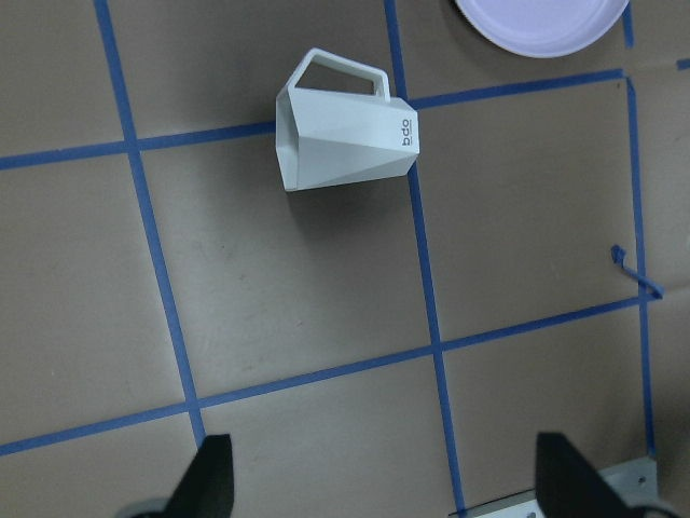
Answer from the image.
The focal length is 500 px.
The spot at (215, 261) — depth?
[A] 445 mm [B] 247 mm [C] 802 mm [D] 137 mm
[A]
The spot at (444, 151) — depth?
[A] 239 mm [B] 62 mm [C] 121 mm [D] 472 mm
[D]
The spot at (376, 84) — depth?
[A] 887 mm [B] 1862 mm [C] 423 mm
[C]
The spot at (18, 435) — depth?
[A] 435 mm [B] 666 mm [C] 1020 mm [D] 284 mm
[A]
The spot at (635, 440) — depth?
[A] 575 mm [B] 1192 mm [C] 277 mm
[A]
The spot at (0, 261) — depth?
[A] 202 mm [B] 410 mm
[B]
